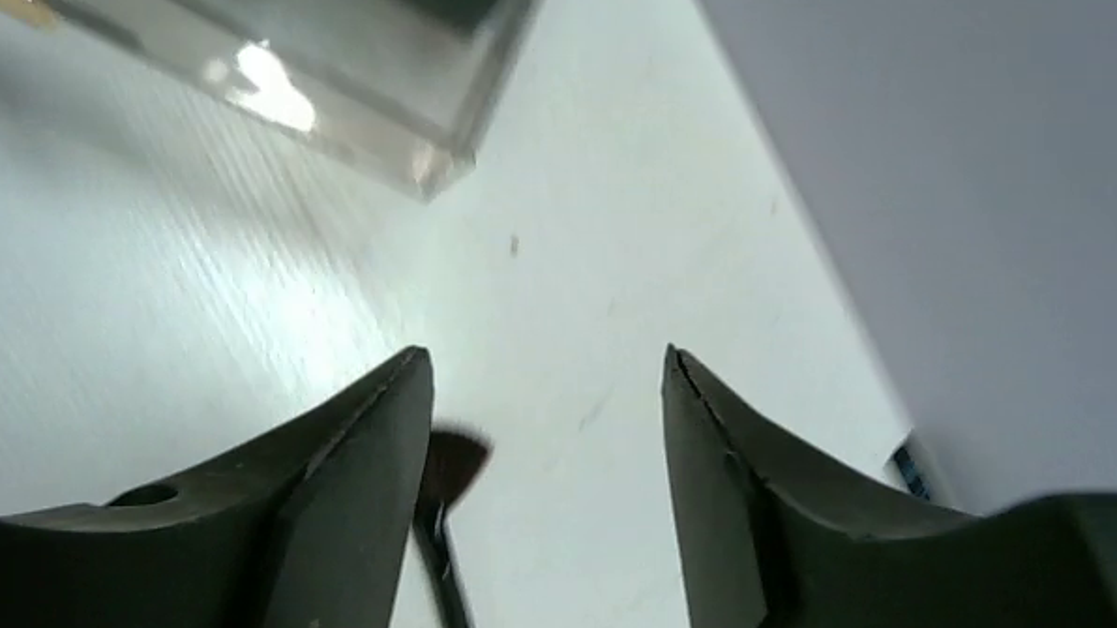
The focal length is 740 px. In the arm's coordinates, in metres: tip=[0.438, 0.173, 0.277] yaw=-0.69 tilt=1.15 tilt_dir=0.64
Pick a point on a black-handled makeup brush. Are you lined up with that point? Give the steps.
Black-handled makeup brush: at (458, 456)
Going straight down, the gripper lands at: (330, 406)
Offset right in the picture ~ 0.064 m
Offset up in the picture ~ -0.025 m
Picture right, in the arm's axes = (cos(yaw), sin(yaw)) = (cos(-0.69), sin(-0.69)) = (0.771, -0.637)
Picture up, in the arm's axes = (-sin(yaw), cos(yaw)) = (0.637, 0.771)
Move = offset right * picture right + offset up * picture up = 0.064 * (0.771, -0.637) + (-0.025) * (0.637, 0.771) = (0.033, -0.060) m
Goal = tip + move = (0.438, 0.173) + (0.033, -0.060) = (0.471, 0.113) m
Distance to move = sqrt(0.033**2 + (-0.060)**2) = 0.068 m
Lined up (within 0.02 m)? 0.068 >= 0.02, so no
